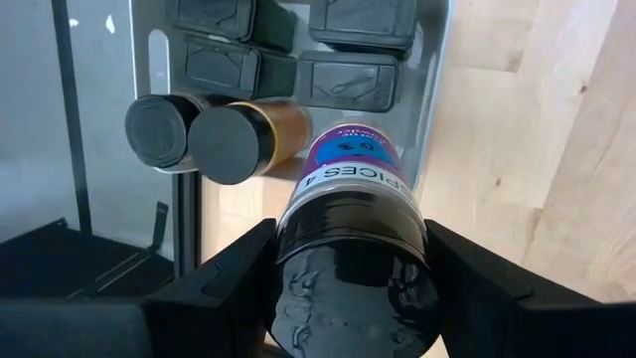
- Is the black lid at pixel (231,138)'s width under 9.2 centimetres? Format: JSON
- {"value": true}
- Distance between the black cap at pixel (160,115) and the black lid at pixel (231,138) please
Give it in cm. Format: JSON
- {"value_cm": 4.7}
